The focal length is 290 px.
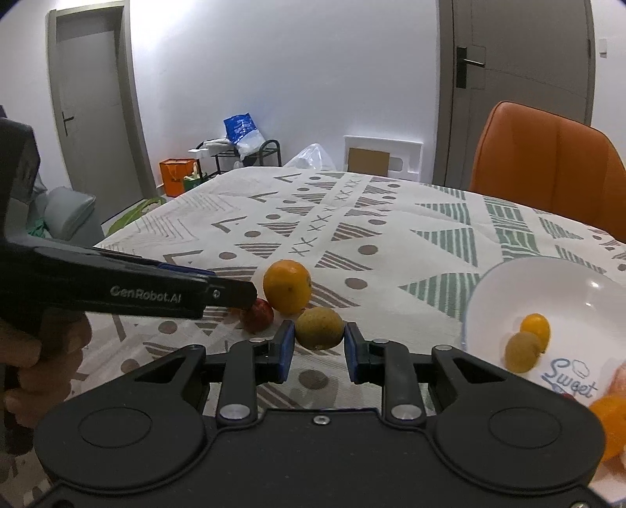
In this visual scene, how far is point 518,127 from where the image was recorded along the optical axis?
49.2 cm

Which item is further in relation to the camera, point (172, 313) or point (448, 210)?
point (448, 210)

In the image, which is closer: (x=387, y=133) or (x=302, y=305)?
(x=302, y=305)

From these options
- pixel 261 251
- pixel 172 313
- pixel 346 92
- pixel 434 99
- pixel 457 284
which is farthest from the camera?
pixel 346 92

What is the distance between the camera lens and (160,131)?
87.68 inches

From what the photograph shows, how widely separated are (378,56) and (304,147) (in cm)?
75.3

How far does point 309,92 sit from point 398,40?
0.628 meters

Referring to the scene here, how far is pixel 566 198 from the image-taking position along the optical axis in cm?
50.8

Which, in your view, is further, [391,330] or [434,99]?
[434,99]

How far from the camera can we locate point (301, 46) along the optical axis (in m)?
1.413

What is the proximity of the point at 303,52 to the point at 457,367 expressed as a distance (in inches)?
73.20

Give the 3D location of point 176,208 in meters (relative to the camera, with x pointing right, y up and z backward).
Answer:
(-0.221, 0.076, -0.403)

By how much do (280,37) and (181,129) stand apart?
3.949ft

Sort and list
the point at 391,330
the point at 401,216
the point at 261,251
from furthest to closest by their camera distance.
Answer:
the point at 401,216 → the point at 261,251 → the point at 391,330

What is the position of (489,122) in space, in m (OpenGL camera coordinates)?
(0.363, 0.292, -0.506)

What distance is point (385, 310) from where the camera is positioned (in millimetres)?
217

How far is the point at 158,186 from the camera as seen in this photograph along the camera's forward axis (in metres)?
2.454

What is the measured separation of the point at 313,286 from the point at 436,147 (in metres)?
1.501

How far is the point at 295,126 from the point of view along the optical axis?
173.2 cm

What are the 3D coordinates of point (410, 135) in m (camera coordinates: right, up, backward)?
(0.495, 0.686, -1.475)

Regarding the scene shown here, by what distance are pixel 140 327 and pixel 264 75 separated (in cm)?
188.8

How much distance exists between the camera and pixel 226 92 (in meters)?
1.776

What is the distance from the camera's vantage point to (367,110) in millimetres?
1499
